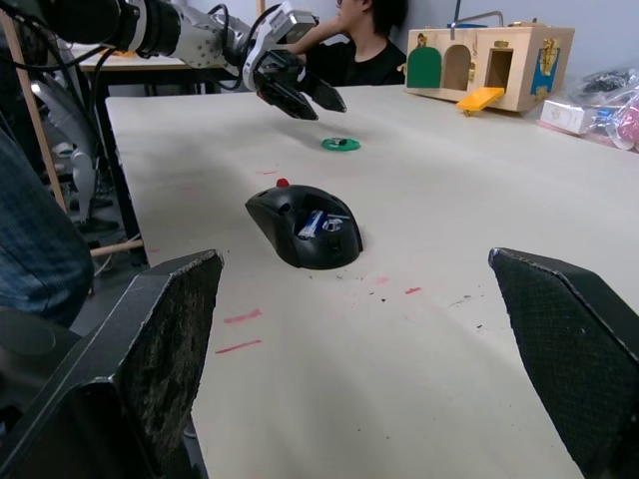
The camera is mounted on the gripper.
(1) Depth reading at the battery at (311, 223)? (Unit: cm)
Solution: Looks like 26.7 cm.
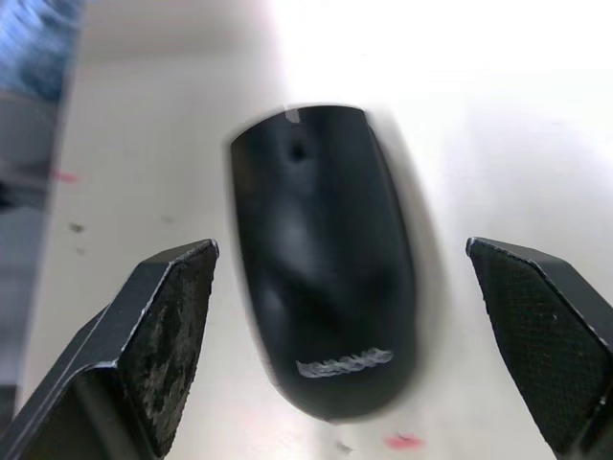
(2) Depth reading at the mouse cover at (325, 259)? (Unit: cm)
Solution: Looks like 12.2 cm.
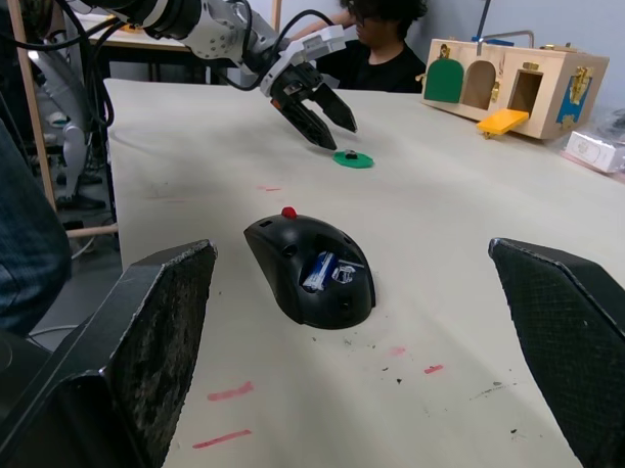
(3) Depth reading at the surface at (197, 288)? (Unit: cm)
Solution: Looks like 9.1 cm.
